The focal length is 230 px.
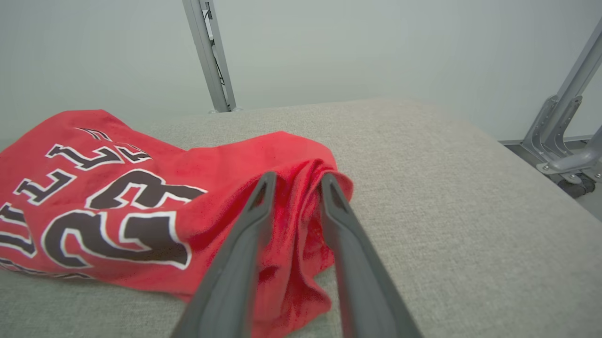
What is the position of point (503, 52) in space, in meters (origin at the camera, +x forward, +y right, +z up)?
(0.595, 0.553, 0.310)

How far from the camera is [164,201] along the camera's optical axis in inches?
5.31

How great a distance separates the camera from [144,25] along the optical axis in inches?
20.08

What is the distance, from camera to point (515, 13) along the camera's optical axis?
53.5 centimetres

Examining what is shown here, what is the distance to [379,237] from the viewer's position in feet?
0.551

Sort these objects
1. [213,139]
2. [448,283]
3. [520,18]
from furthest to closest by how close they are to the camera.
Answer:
[520,18] > [213,139] > [448,283]

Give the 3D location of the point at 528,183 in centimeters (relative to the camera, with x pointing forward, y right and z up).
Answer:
(20.4, 21.4, -1.6)

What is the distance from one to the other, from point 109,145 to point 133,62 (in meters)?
0.528

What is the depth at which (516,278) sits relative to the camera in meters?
0.139

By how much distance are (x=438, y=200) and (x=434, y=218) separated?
22 mm

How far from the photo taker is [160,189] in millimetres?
144

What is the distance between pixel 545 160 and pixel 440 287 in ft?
2.622

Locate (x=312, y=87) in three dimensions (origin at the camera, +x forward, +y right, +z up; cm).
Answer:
(62.7, 3.4, 21.9)

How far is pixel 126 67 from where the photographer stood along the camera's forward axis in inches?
22.10

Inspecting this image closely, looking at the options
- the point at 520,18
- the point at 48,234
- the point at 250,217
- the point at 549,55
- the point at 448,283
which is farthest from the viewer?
the point at 549,55

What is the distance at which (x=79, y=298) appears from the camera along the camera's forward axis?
0.470 feet

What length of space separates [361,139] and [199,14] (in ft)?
1.638

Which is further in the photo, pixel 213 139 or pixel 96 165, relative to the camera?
pixel 213 139

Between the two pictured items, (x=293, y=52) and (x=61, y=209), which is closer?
(x=61, y=209)

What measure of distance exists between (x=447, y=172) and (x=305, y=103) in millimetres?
489

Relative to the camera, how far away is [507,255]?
0.498ft

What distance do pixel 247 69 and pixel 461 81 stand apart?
1.961ft

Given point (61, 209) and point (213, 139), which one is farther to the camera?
point (213, 139)
